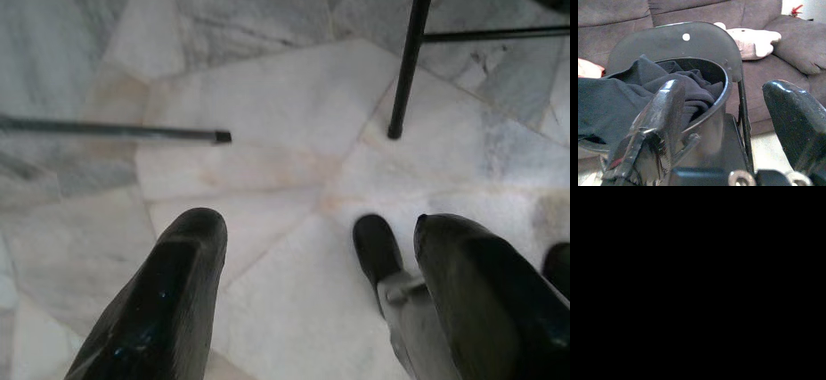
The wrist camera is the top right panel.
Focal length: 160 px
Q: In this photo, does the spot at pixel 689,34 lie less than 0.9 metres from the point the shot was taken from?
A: yes
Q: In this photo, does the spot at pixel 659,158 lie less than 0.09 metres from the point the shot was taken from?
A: yes
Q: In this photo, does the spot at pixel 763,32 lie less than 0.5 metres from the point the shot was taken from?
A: no
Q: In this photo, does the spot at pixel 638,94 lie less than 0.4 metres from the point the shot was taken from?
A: yes
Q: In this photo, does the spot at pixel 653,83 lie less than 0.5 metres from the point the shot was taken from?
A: yes
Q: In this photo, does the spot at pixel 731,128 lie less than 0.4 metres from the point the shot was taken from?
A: no
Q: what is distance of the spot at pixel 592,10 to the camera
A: 0.990 metres
